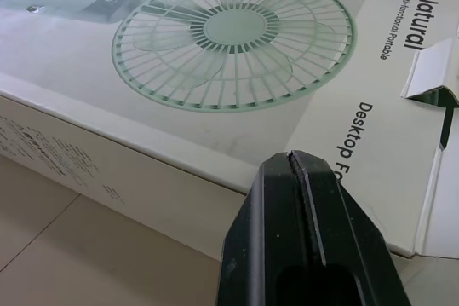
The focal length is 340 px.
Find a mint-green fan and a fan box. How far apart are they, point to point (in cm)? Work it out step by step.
Mint-green fan: pixel (233, 42), depth ≈ 14.4 cm
Fan box: pixel (163, 67), depth ≈ 13.5 cm
Difference in the image plane ≈ 3.0 cm
Depth difference = 14.4 - 13.5 = 0.9 cm
Total distance = √(difference in the image plane² + depth difference²) = √(3.0² + 0.9²) = 3.1 cm
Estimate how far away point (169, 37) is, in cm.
14.7
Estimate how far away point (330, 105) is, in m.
0.120
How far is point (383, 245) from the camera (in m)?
0.066
